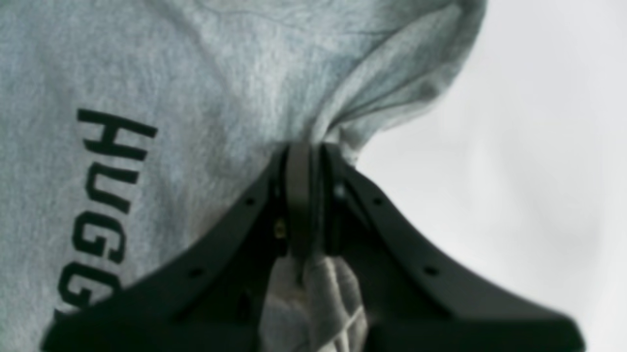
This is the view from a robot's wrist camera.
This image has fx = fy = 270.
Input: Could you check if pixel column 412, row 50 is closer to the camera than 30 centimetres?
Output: Yes.
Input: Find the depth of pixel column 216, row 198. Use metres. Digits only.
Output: 0.13
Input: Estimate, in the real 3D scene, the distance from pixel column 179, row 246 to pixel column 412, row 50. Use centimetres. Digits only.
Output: 14
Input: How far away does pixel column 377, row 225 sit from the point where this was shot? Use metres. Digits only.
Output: 0.07
